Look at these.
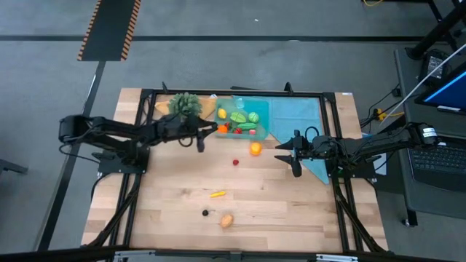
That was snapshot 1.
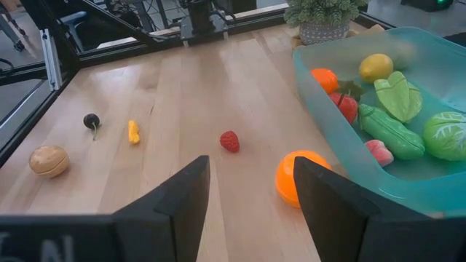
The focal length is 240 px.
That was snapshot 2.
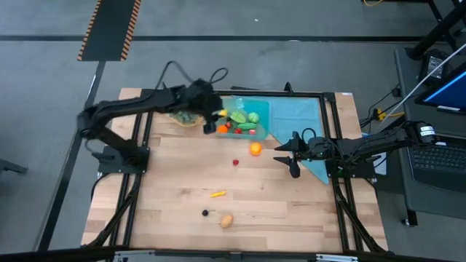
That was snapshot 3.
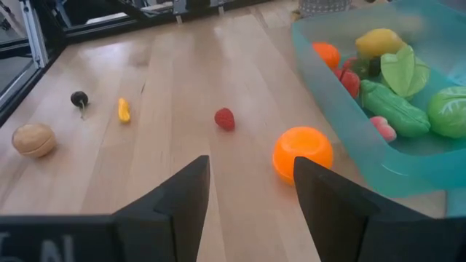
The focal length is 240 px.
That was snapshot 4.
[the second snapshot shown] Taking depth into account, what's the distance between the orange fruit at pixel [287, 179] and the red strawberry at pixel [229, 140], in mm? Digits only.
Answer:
101
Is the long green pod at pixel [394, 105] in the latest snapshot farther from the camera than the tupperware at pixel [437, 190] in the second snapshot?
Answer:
yep
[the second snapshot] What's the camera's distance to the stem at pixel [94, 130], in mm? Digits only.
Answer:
394
